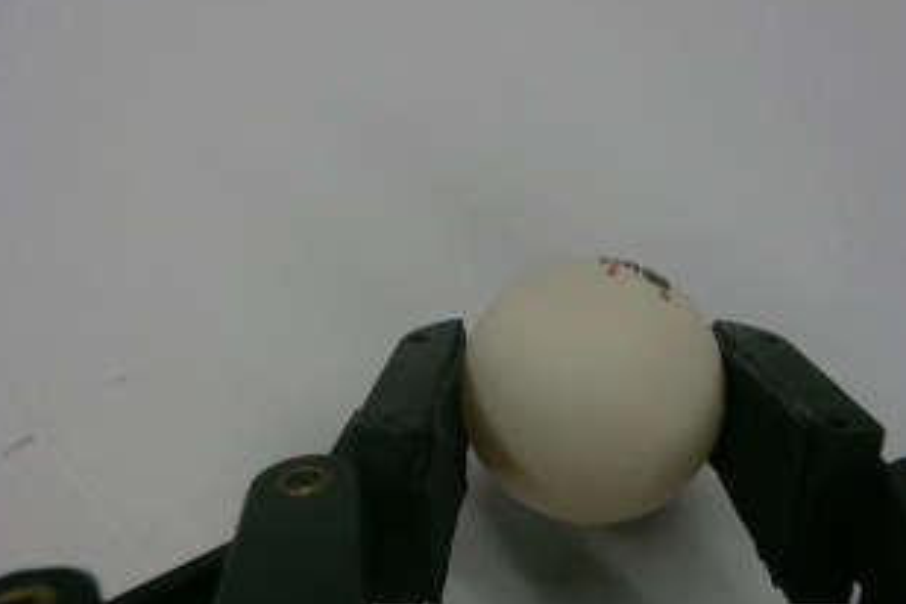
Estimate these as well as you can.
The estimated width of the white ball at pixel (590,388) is 3.3 cm.
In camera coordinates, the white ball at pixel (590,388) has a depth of 7.3 cm.
